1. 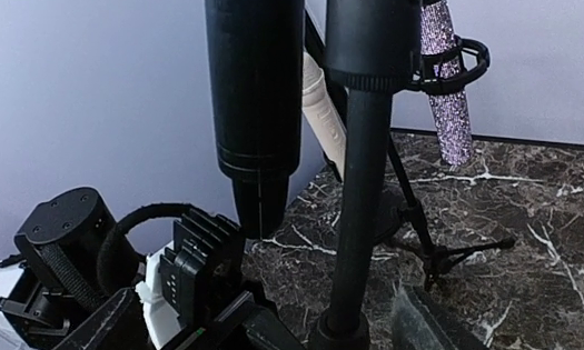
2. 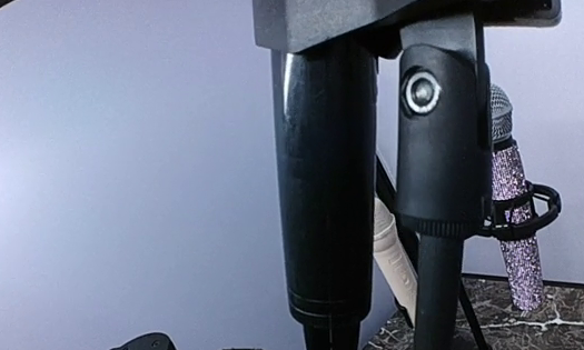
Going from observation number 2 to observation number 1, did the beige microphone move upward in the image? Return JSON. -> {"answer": "yes"}
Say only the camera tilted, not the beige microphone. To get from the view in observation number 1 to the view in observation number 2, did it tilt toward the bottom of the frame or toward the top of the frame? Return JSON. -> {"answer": "toward the top of the frame"}
